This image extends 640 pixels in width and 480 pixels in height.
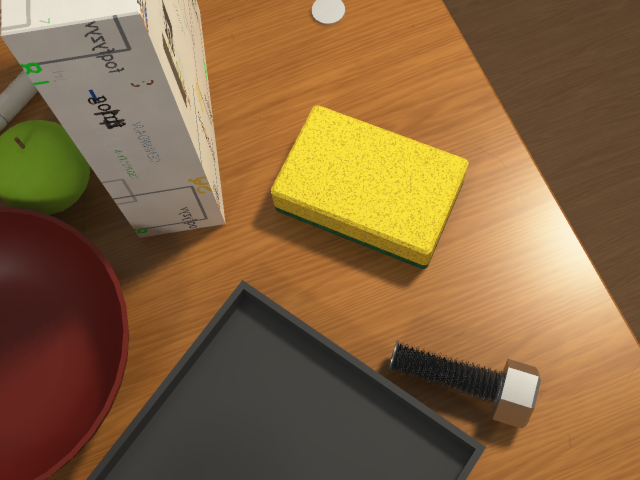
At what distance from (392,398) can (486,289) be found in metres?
0.089

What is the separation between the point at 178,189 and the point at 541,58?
4.244 feet

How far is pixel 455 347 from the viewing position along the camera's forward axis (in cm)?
47.6

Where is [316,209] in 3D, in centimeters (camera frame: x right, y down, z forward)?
(-0.2, -1.8, 48.3)

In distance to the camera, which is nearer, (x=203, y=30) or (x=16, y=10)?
(x=16, y=10)

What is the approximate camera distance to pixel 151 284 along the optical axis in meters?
0.500

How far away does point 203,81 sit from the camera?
0.519 meters

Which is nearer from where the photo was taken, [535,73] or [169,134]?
[169,134]

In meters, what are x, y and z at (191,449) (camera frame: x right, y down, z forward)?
(-0.074, 0.120, 0.458)

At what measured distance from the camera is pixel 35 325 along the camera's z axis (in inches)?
19.27

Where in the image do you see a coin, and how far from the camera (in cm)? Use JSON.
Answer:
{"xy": [328, 11], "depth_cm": 56.8}

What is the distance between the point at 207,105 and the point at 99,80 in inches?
6.74

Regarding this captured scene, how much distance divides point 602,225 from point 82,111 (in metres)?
1.253

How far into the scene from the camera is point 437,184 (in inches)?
19.07

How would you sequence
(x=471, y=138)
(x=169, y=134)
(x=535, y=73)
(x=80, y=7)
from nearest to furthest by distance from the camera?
(x=80, y=7) → (x=169, y=134) → (x=471, y=138) → (x=535, y=73)

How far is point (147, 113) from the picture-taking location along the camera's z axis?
14.98 inches

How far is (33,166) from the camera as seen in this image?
0.475 metres

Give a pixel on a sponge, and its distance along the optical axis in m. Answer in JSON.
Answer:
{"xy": [369, 186], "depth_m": 0.486}

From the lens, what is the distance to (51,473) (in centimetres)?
41.5
